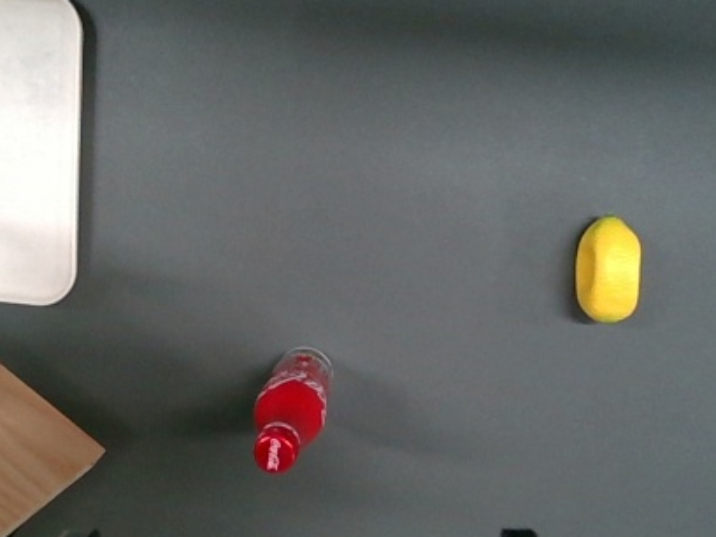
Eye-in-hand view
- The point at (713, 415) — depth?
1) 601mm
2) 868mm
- 1
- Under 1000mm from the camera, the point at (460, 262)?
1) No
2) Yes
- 2
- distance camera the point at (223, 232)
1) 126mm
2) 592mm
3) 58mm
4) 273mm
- 2
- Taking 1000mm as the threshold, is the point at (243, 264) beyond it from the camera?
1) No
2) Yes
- 1
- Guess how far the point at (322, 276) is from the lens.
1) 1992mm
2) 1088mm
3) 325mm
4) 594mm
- 4
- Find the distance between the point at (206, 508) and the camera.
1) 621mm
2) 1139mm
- 1
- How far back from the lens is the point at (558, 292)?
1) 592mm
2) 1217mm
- 1
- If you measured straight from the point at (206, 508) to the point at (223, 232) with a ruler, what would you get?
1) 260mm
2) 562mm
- 1
